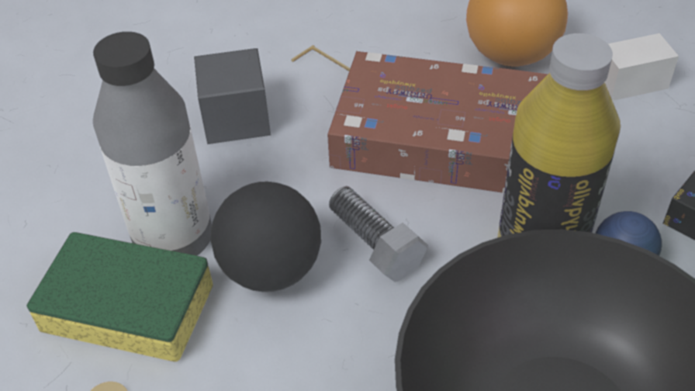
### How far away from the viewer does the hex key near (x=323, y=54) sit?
approx. 69.7 cm

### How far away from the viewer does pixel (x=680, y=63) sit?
approx. 68.1 cm

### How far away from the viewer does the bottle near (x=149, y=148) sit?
approx. 48.6 cm

